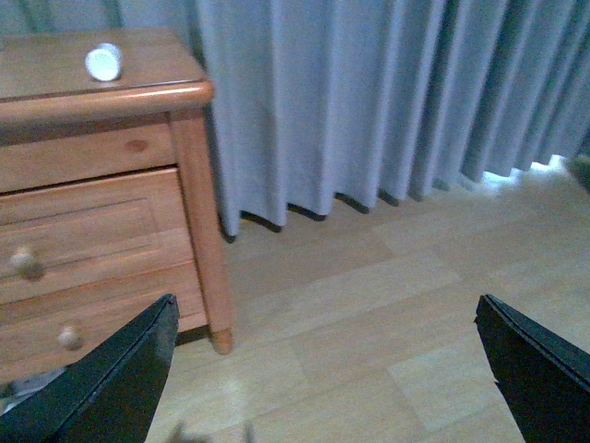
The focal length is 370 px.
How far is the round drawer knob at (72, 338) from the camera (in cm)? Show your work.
Physical size ≈ 3.6 cm
Edges: (60, 332), (82, 344)
Apparent size = √((82 − 60)² + (344 − 332)²) = 25 px
Distance = focal length × physical size ÷ apparent size = 370 × 3.6 ÷ 25 = 53.3 cm
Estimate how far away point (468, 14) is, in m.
0.851
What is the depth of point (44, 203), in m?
0.403
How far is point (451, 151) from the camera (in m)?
1.063
